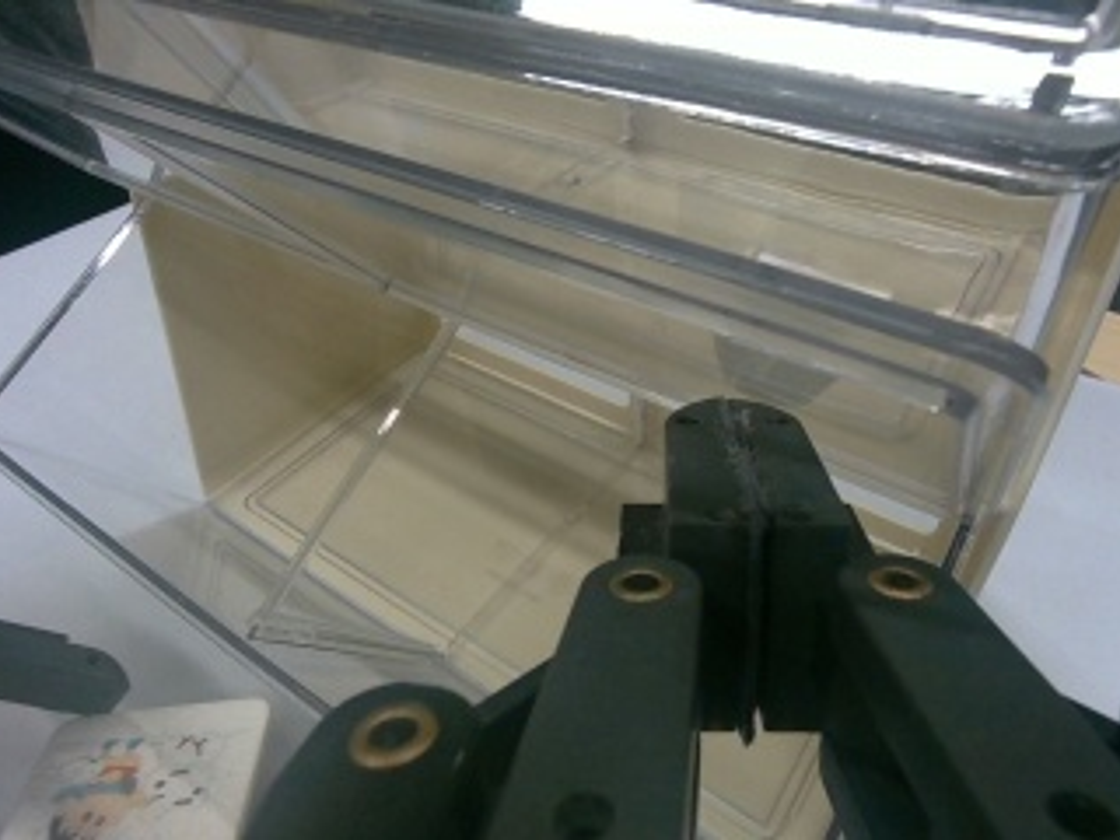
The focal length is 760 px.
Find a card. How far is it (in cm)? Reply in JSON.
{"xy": [145, 782], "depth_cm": 19.6}
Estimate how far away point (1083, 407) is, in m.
0.335
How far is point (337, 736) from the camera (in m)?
0.056
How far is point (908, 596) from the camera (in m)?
0.071
